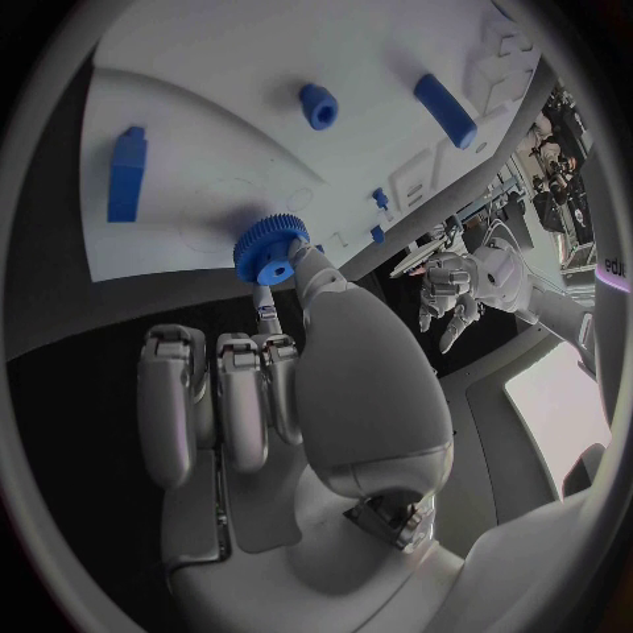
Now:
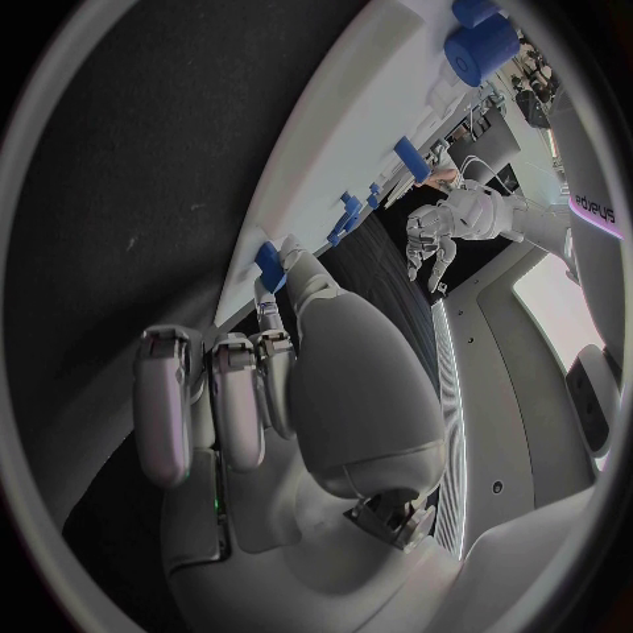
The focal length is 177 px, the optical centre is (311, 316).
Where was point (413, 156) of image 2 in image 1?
[447, 95]
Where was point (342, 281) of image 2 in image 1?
hidden
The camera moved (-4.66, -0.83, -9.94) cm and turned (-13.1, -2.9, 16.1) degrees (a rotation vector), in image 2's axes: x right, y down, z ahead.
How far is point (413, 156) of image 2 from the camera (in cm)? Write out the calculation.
Match in image 1: (447, 95)
Lens distortion: too large to triangulate
Depth: about 12.2 cm
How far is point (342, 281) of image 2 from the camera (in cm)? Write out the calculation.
Match in image 1: hidden, so can't triangulate
Depth: about 103.6 cm
